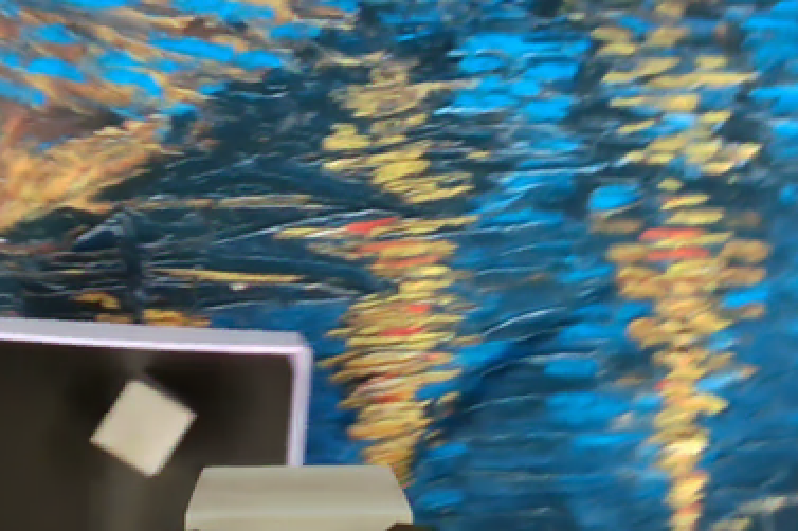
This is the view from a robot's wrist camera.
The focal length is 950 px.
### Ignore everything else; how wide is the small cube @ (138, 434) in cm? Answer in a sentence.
The small cube @ (138, 434) is approximately 3.2 centimeters in width.

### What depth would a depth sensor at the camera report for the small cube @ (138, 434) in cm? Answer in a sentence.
The small cube @ (138, 434) lies at roughly 39.9 centimeters from the camera.

